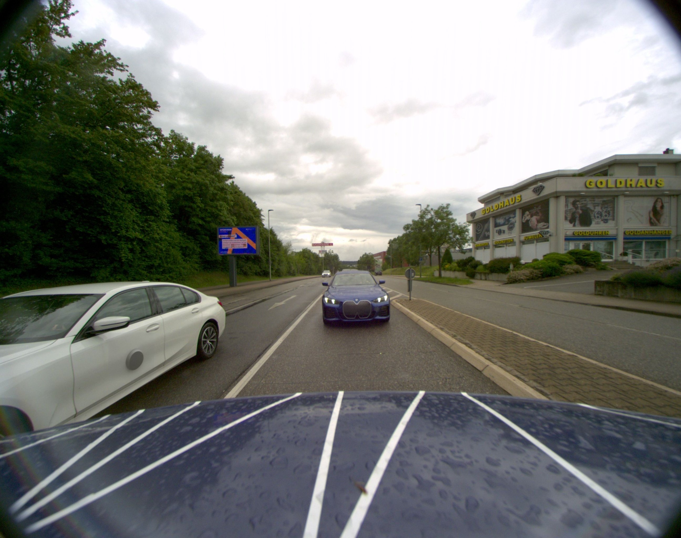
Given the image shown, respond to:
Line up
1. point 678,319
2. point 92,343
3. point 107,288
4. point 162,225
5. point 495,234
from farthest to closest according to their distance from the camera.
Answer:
point 495,234
point 162,225
point 107,288
point 678,319
point 92,343

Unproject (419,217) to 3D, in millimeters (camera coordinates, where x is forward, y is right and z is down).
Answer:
(27438, 8907, -6201)

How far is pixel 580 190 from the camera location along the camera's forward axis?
24644mm

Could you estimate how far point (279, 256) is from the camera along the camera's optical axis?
163 feet

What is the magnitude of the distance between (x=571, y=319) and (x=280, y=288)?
67.1 ft

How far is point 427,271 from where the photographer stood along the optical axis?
4918cm

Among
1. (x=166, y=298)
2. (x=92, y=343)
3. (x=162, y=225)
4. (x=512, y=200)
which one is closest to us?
(x=92, y=343)

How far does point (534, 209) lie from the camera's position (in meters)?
28.5

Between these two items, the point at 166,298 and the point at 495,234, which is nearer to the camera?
the point at 166,298

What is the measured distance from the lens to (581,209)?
2549 cm

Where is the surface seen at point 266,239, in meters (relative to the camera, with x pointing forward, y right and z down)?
(41.68, -13.12, -5.65)

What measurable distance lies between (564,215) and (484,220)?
13456 millimetres

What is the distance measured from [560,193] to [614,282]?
63.2 ft

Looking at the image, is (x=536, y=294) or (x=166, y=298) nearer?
(x=166, y=298)

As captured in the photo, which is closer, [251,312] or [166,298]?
[166,298]

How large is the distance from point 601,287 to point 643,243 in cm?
2527

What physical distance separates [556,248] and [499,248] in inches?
367

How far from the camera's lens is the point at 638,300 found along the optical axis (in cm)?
989

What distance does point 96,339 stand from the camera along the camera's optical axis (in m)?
2.35

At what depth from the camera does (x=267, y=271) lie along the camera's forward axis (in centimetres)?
4369

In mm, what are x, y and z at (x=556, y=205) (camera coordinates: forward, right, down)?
(25571, 22906, -7115)

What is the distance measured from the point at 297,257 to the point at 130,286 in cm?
5691

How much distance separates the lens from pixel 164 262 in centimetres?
1988
